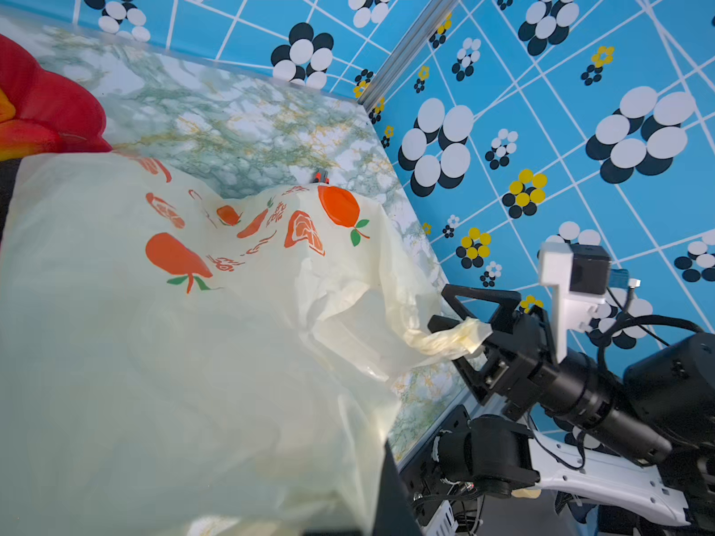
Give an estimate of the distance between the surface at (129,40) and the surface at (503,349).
Roughly 66.0 cm in a straight line.
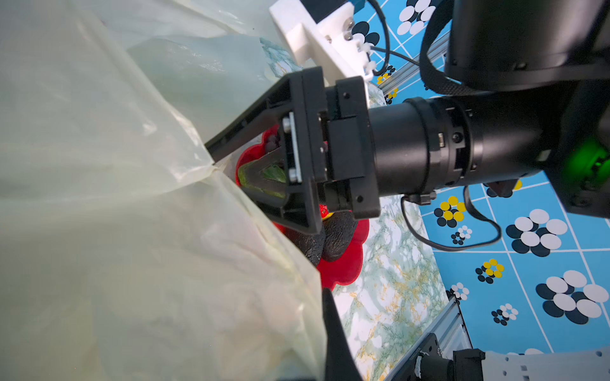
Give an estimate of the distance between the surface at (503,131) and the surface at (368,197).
Roughly 8.1 cm in a straight line.
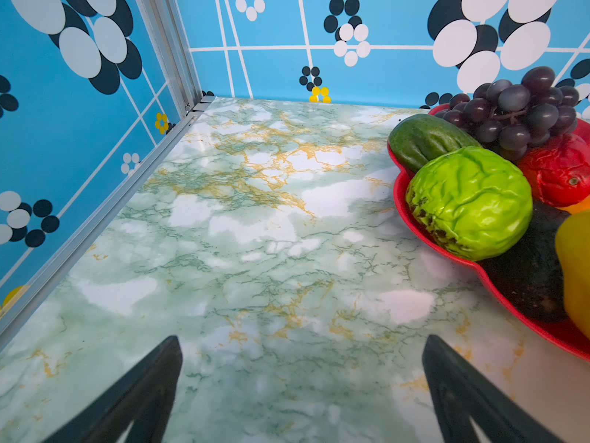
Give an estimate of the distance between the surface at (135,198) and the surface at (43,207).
Roughly 9.5 cm in a straight line.
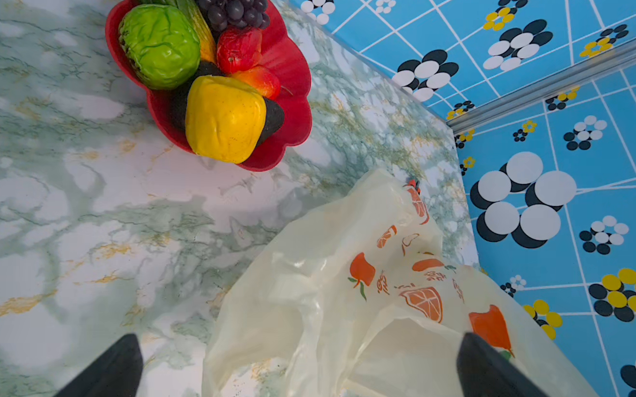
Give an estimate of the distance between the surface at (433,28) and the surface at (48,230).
Roughly 70.1 cm in a straight line.
